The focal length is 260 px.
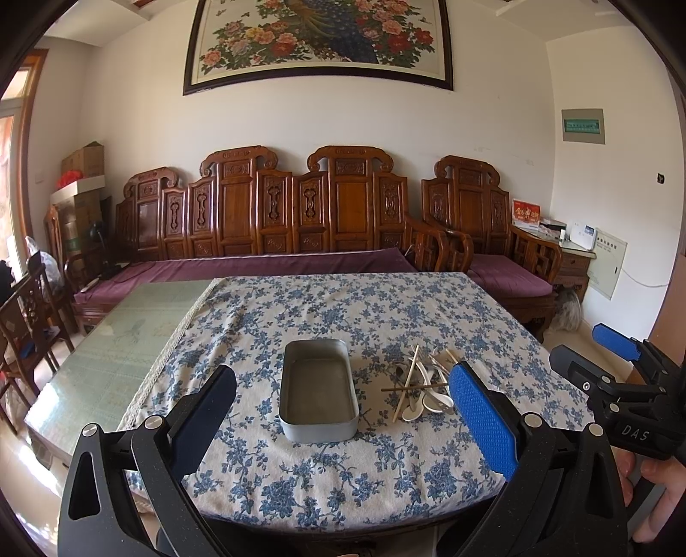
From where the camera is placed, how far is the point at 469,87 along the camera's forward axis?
1.279 metres

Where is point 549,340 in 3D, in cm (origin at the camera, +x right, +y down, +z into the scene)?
(137.0, 32.7, 133.4)

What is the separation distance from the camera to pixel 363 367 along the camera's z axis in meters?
0.537

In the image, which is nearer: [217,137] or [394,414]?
[394,414]

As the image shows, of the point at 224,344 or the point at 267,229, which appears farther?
the point at 267,229

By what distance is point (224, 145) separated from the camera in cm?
138.7

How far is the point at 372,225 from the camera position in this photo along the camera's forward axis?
61.83 inches

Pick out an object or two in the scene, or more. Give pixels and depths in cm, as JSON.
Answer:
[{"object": "metal tin", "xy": [318, 388], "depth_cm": 47.9}]

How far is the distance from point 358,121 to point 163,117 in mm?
1379

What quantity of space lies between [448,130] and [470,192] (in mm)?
459

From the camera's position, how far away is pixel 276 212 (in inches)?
59.72

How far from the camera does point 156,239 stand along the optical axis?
4.855ft

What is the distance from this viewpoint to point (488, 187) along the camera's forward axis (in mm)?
1541

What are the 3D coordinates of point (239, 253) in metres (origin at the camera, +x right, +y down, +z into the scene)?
(-0.647, -0.242, 1.550)

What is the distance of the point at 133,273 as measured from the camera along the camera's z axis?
1.288 meters

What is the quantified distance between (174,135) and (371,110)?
1.337 meters

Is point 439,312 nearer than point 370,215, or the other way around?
point 439,312

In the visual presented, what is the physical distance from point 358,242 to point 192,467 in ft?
5.164
